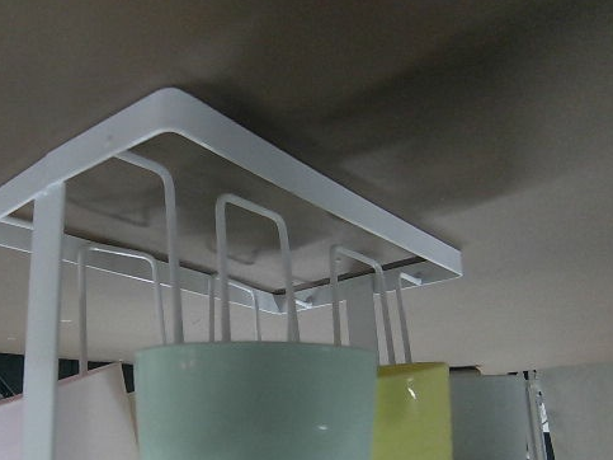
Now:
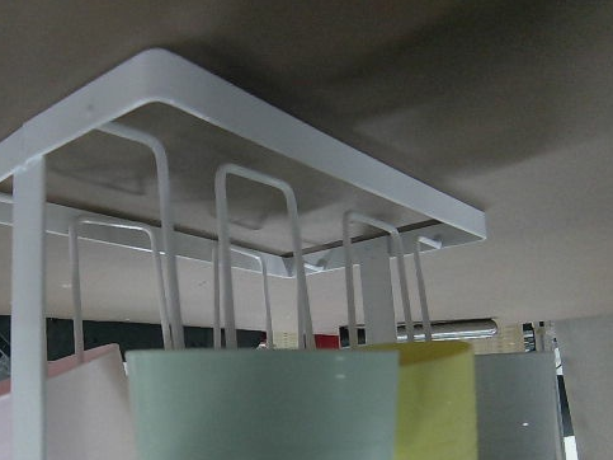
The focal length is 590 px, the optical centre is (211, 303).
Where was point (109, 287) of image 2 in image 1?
[106, 323]
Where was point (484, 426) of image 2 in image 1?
[461, 443]
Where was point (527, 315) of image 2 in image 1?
[509, 363]
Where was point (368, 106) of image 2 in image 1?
[352, 145]
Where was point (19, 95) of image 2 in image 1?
[46, 127]
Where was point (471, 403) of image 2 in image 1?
[448, 415]
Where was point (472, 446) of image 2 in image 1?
[450, 456]
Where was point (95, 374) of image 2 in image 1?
[99, 385]
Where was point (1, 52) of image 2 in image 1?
[36, 88]
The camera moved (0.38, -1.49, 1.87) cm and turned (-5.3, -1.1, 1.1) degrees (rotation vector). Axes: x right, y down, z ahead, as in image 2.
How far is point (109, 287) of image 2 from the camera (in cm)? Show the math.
In image 1: (106, 323)
Lens distortion: small
Without the rotation = (106, 323) rotated by (5.3, 1.1, -1.1) degrees = (117, 270)
Disparity in y = 270 - 287 = -17 px
Pixels from centre = 270 - 303 = -33 px
Depth = (focal length * move down - pixels from centre * move ahead) / disparity = (590 * (-1.49) - (-33) * 1.87) / (-17) = (-879.1 - (-61.71)) / (-17) = -817.39 / (-17) = 48.1 cm
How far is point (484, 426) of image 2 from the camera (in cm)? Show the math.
In image 1: (461, 443)
Lens distortion: small
Without the rotation = (461, 443) rotated by (5.3, 1.1, -1.1) degrees = (472, 382)
Disparity in y = 382 - 426 = -44 px
Pixels from centre = 382 - 303 = 79 px
Depth = (focal length * move down - pixels from centre * move ahead) / disparity = (590 * (-1.49) - 79 * 1.87) / (-44) = (-879.1 - 147.73) / (-44) = -1026.83 / (-44) = 23.3 cm
